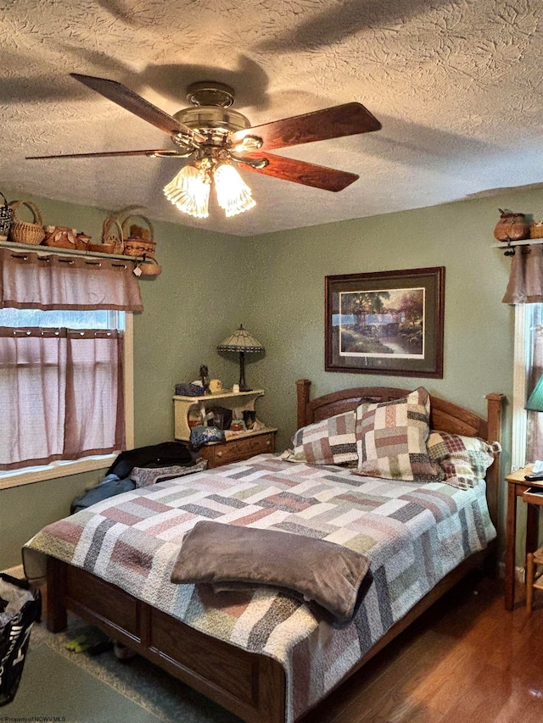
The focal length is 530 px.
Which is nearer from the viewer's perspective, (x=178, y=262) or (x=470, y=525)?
(x=470, y=525)

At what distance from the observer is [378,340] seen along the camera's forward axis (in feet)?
12.8

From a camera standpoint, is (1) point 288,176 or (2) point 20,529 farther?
(2) point 20,529

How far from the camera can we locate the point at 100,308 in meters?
3.53

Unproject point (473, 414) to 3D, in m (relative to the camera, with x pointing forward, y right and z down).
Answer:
(3.46, 1.32, 0.35)

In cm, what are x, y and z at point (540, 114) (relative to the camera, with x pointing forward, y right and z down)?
(206, 104, -96)

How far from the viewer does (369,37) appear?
1542 millimetres

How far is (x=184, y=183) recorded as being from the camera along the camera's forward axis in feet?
6.36

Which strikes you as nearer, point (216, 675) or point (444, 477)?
point (216, 675)

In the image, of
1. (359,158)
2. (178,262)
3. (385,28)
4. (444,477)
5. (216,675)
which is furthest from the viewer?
(178,262)

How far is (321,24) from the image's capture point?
1475mm

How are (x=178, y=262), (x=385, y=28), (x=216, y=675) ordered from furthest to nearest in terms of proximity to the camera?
(x=178, y=262)
(x=216, y=675)
(x=385, y=28)

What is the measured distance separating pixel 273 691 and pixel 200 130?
192cm

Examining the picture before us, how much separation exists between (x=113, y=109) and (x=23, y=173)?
1106mm

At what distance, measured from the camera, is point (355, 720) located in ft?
6.87

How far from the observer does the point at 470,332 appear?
11.4ft

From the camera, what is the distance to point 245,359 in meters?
4.71

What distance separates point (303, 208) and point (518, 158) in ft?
4.80

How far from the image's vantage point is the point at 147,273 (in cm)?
380

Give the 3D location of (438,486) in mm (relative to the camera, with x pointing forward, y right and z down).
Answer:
(3064, 960, 718)

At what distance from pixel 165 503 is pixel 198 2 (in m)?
2.19

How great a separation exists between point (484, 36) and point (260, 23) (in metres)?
0.64

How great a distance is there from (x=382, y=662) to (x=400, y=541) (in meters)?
0.61
